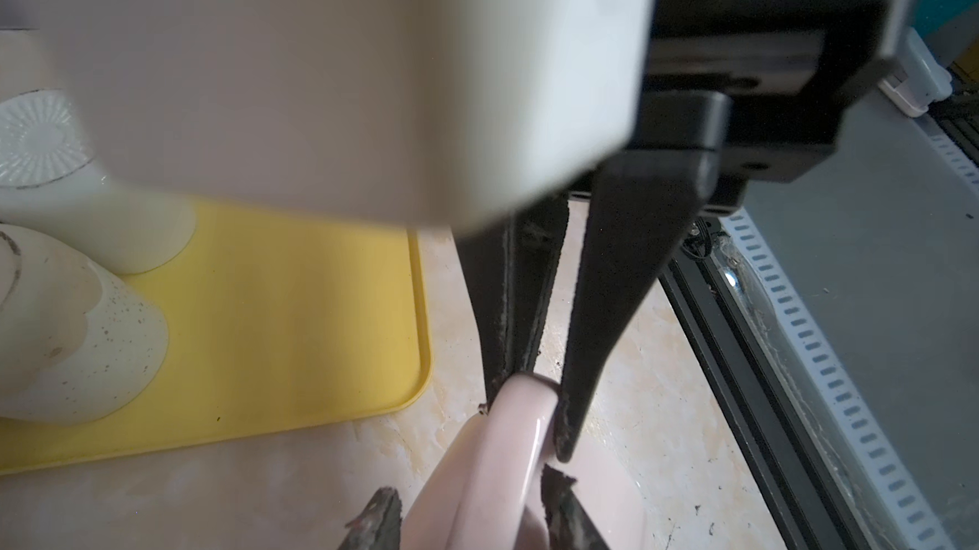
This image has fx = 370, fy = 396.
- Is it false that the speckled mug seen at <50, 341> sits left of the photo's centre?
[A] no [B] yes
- [A]
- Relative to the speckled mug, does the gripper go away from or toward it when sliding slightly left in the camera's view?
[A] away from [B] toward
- [B]
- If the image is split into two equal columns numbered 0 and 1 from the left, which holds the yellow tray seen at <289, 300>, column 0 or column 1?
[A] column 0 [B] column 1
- [A]
